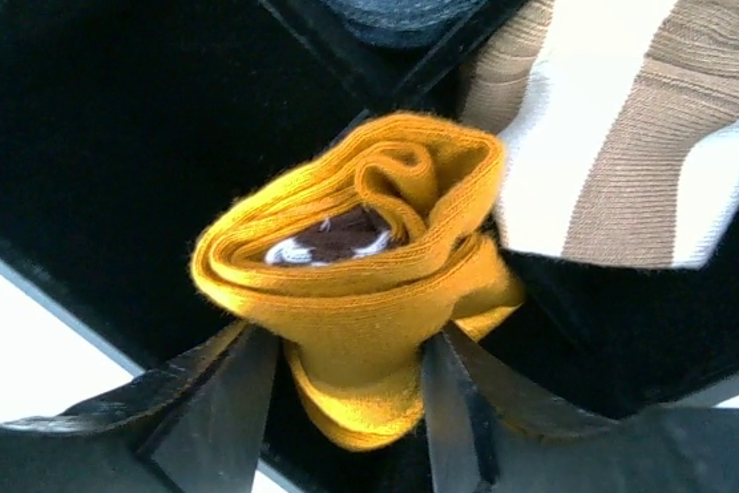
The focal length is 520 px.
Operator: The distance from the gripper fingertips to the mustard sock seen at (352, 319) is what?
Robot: About 0.046 metres.
